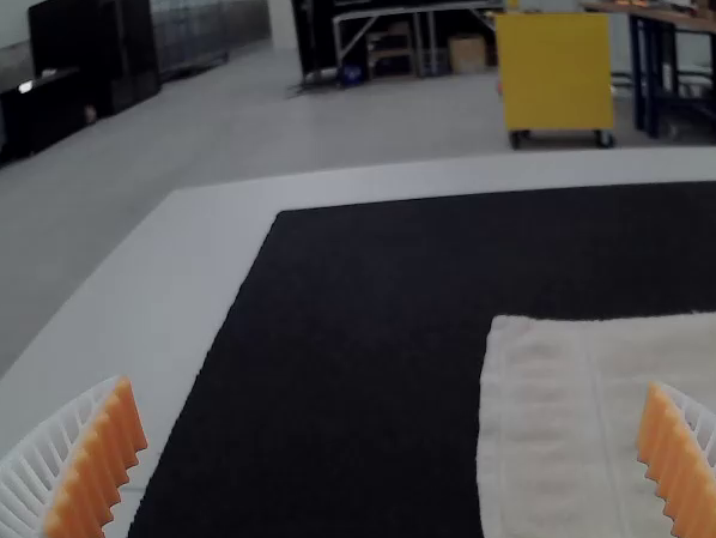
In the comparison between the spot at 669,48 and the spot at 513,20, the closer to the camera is the spot at 513,20.
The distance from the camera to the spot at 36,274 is three hundred twelve centimetres.
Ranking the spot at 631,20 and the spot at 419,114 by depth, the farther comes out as the spot at 419,114.
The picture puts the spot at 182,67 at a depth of eight hundred thirty-six centimetres.
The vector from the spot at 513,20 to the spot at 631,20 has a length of one hundred twelve centimetres.
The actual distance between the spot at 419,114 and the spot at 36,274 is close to three hundred fifteen centimetres.
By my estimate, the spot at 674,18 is two hundred ninety-six centimetres from the camera.
